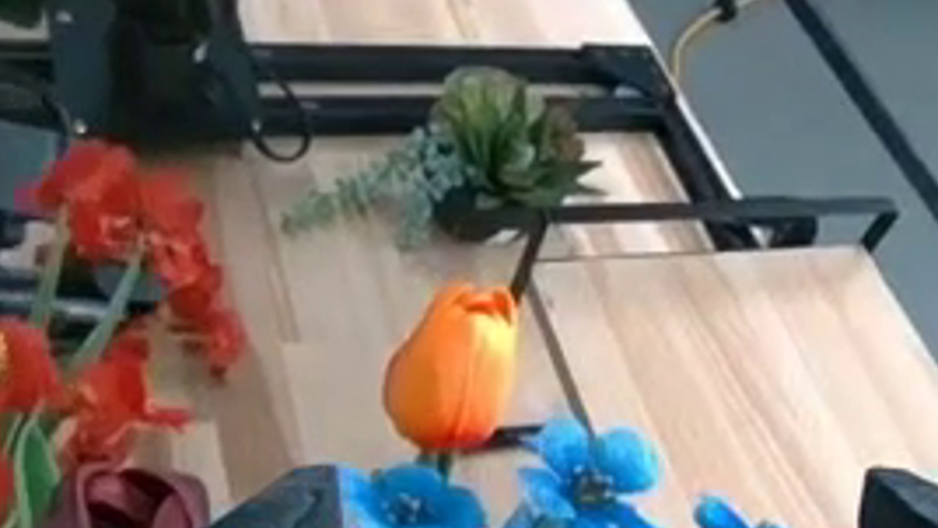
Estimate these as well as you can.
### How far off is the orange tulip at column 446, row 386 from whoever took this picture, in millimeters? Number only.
284

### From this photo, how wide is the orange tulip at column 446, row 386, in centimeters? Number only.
3.1

